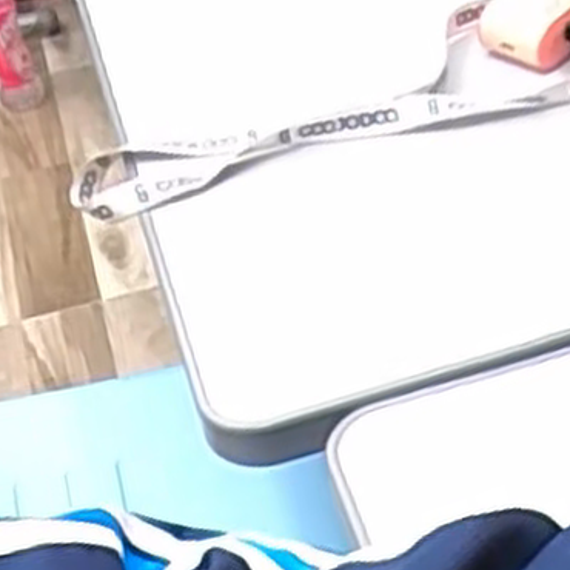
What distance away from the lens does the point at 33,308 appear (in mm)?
1472

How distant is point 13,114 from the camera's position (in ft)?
6.10

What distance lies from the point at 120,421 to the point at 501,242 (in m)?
0.37

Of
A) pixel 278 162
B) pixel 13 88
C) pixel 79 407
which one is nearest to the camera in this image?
pixel 278 162

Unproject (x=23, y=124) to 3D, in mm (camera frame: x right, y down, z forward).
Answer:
(-385, -236, 1843)

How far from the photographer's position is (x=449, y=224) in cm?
57.3

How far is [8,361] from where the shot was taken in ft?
4.74

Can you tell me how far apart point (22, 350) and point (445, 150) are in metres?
0.98

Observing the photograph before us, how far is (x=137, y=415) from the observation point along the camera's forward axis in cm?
84.0

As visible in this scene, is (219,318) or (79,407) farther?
(79,407)

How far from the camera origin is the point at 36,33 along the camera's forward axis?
2032 millimetres

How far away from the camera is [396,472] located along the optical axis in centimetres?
43.3

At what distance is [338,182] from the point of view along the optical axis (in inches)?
21.97

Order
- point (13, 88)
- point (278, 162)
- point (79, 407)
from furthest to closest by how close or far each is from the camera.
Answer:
1. point (13, 88)
2. point (79, 407)
3. point (278, 162)

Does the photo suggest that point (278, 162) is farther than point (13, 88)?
No

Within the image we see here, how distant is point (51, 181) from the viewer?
172.3 cm

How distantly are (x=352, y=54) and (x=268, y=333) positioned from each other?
30.18 inches

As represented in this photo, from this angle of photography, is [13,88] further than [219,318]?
Yes

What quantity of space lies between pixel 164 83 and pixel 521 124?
2.772 feet

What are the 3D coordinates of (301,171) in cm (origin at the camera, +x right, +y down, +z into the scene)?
(0.8, -5.1, 55.4)

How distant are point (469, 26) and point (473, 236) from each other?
10.9 cm

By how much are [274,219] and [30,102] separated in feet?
4.44

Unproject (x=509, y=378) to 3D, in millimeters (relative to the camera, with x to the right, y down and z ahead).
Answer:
(82, 34, 425)
